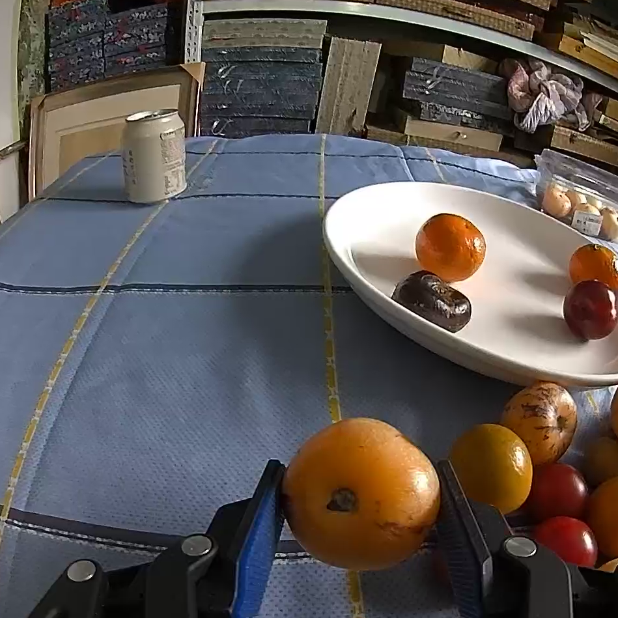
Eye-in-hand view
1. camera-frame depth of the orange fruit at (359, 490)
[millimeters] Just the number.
98
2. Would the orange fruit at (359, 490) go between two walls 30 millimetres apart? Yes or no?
No
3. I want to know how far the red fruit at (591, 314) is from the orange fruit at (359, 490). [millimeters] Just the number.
209
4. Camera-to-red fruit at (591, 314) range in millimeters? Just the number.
227
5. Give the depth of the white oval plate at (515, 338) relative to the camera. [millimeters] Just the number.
235
